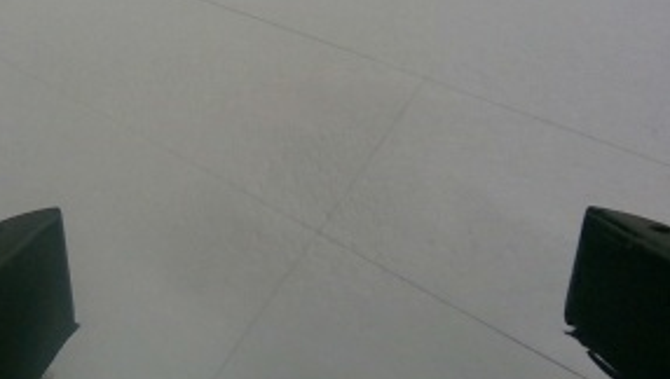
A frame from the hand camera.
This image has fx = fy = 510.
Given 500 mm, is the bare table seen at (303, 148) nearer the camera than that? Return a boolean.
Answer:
True
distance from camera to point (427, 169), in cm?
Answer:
21.9 cm
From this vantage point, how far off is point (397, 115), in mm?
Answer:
235 mm
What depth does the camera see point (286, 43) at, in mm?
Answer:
264 mm
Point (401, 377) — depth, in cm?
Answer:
17.7 cm
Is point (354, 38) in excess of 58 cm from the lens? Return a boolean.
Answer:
False
